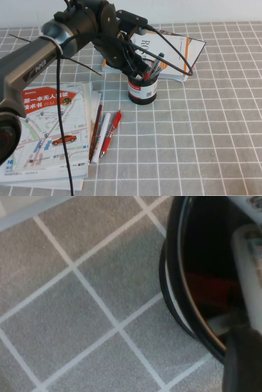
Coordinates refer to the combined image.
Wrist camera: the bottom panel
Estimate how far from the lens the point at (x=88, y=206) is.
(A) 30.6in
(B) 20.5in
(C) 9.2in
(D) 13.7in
C
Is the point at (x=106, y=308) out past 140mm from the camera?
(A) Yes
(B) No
A
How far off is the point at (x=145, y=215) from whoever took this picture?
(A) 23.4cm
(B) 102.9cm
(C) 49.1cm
A
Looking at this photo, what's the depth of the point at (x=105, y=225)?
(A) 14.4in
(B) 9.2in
B
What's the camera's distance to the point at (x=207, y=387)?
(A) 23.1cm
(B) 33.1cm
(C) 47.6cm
A
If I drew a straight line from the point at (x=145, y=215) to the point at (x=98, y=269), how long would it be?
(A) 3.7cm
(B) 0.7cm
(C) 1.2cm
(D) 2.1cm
A
